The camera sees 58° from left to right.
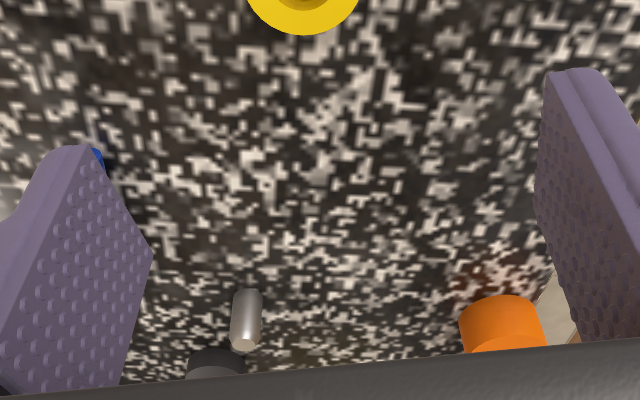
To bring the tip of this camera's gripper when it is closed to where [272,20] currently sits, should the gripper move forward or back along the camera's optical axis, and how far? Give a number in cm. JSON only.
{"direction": "forward", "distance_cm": 6.8}

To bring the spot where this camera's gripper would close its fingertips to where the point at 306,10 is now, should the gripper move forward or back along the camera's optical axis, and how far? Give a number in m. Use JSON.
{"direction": "forward", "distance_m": 0.066}

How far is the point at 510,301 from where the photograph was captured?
1.041 ft

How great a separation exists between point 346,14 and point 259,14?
0.030 metres

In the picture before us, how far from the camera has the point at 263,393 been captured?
0.067 metres

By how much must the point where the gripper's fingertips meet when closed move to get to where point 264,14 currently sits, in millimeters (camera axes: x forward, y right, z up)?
(67, -19, 58)

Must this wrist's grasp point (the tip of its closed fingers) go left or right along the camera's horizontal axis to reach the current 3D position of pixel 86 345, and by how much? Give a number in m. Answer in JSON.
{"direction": "left", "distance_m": 0.046}

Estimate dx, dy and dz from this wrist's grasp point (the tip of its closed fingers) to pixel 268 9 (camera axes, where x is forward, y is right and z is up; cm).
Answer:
(6.6, -1.8, 5.9)

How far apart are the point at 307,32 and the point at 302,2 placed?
1.0 centimetres

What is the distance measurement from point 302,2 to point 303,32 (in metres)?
0.010

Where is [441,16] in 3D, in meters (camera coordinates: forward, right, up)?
(0.207, 0.043, 0.066)

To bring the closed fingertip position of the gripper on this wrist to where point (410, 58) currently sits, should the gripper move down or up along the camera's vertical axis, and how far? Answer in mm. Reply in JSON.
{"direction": "up", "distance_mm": 48}

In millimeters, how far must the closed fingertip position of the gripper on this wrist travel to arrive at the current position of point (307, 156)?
120

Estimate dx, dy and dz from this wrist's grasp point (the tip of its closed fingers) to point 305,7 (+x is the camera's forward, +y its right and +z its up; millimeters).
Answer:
(68, -5, 61)

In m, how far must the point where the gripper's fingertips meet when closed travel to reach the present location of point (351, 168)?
0.125

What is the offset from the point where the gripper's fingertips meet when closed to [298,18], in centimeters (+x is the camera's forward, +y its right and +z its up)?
(6.8, -0.8, 5.7)

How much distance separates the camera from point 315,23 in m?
0.201

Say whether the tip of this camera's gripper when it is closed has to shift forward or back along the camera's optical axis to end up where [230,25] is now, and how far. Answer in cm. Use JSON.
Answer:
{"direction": "forward", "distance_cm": 7.7}

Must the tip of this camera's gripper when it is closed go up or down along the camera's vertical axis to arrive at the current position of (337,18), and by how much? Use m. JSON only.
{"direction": "up", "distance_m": 0.057}

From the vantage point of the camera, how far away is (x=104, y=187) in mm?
129
